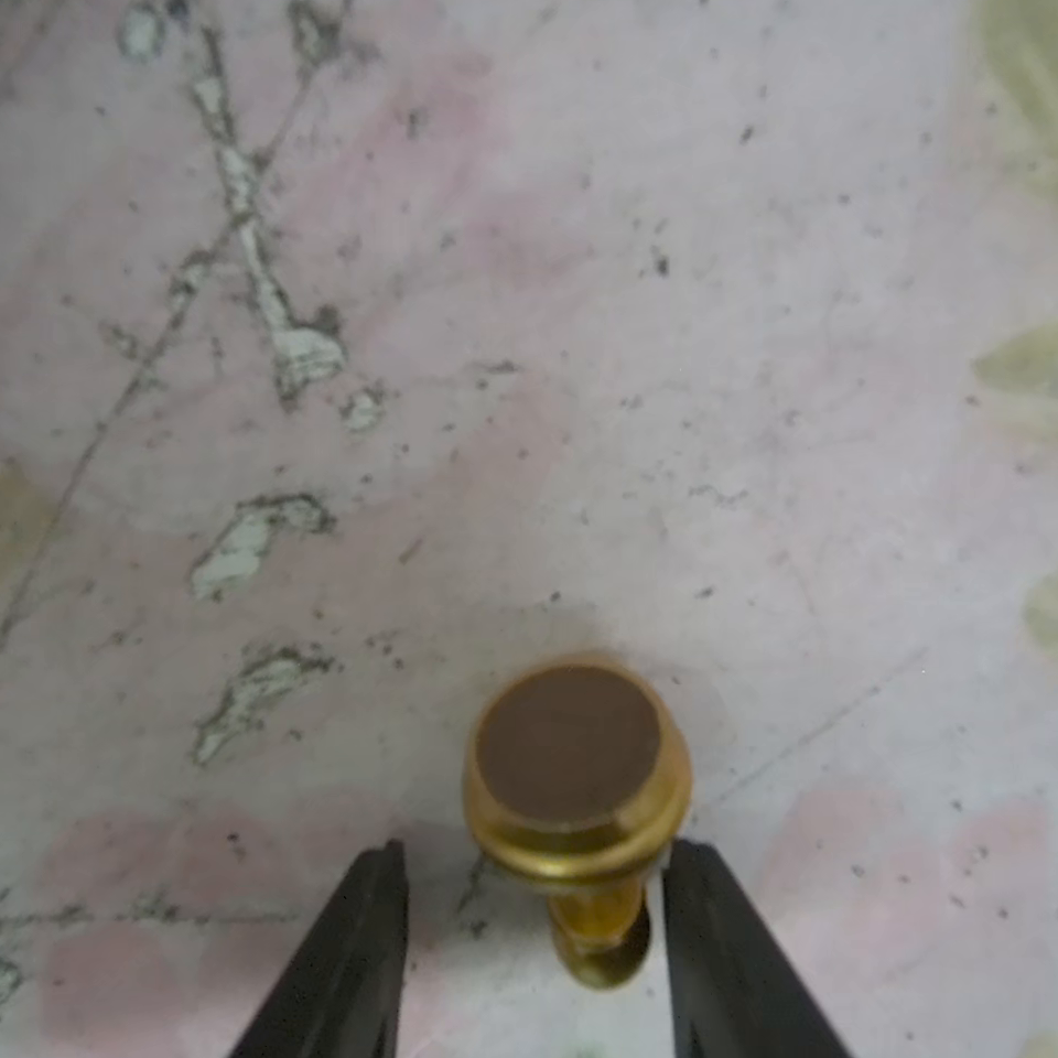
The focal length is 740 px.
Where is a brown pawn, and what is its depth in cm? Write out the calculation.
Pixel: (576, 773)
Endpoints: (512, 873), (686, 749)
Size in the image = √((686 - 512)² + (873 - 749)²) = 214 px
Physical size ≈ 2.2 cm
Depth = focal length · physical size / size in the image = 740 · 2.2 / 214 = 7.6 cm
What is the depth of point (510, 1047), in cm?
10.9
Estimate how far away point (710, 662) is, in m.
0.096
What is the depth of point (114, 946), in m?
0.099
